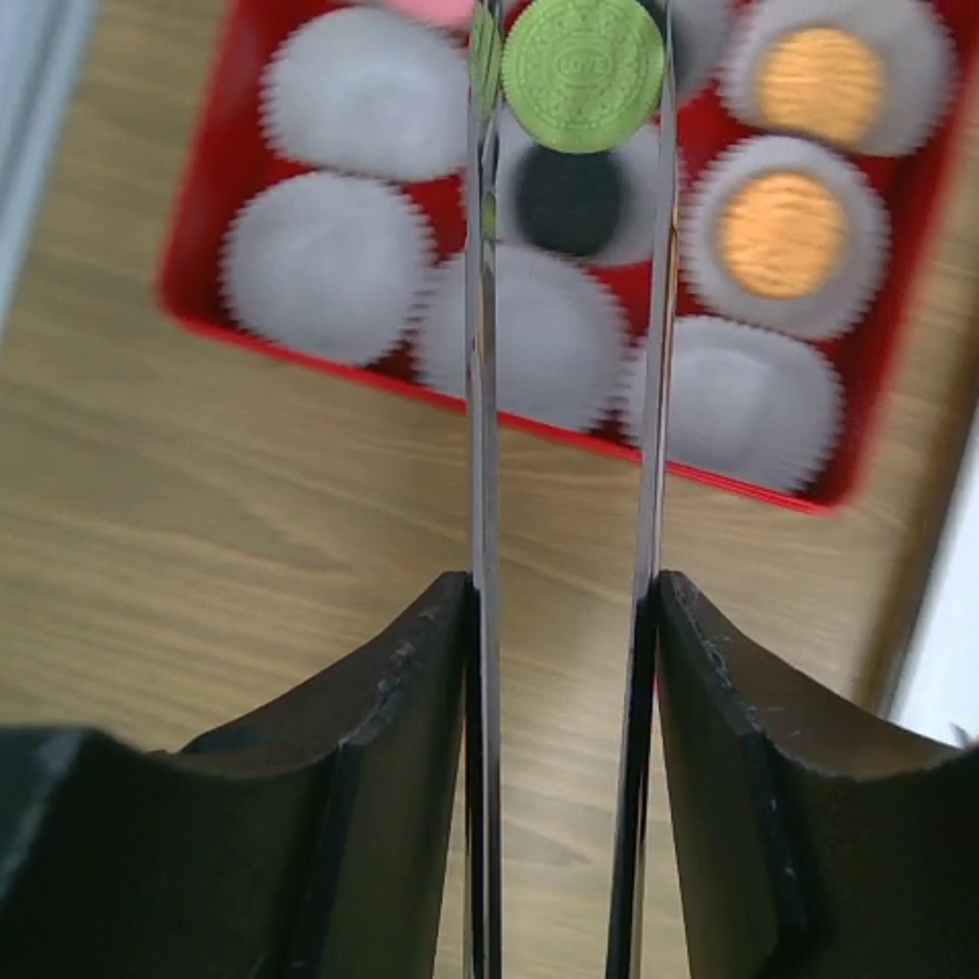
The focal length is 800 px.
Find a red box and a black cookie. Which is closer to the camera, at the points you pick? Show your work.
Red box: pixel (209, 204), depth ~ 27.6 cm
Black cookie: pixel (570, 200), depth ~ 30.8 cm
Compare the depths: 27.6 < 30.8
Closer: red box
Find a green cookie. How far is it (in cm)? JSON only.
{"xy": [584, 68], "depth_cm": 12.7}
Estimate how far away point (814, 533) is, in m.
0.328
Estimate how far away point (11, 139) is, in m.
0.331
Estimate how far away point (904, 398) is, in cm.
32.7
